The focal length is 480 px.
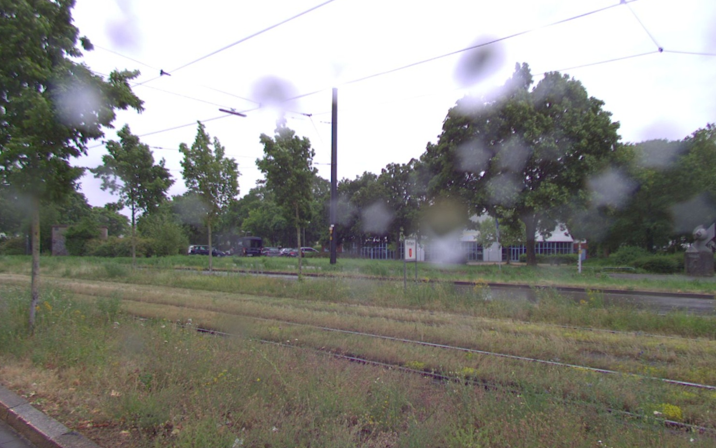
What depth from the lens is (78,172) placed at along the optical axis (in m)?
7.69

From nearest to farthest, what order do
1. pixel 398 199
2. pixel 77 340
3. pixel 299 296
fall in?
1. pixel 77 340
2. pixel 299 296
3. pixel 398 199

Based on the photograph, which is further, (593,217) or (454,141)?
(454,141)

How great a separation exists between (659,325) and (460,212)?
73.7 ft

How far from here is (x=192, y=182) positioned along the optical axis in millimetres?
21491

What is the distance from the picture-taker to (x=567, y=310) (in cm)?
961

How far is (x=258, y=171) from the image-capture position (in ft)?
61.6

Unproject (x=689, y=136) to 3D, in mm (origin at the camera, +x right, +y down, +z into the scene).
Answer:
(44989, -11536, 65725)

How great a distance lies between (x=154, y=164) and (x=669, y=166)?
149 feet

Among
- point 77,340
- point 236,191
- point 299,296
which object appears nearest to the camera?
point 77,340

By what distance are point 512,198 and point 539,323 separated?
18.7 metres

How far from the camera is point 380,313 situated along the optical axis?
34.5 feet

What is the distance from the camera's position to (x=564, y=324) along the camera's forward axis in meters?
9.22

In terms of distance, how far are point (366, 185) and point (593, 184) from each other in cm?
2730

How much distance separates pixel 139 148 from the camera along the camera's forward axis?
956 inches

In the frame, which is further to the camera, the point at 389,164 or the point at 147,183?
the point at 389,164

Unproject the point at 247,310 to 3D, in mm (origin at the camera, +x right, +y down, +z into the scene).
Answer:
(-2471, 1901, 10782)

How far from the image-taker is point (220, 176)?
20.8 meters

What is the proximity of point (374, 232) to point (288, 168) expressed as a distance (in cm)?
2989

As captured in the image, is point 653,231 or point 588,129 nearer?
point 588,129

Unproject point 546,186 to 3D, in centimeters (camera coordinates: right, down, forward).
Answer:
(1052, -206, 2698)

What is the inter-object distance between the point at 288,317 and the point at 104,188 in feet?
59.1

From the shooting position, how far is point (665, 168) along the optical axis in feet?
162
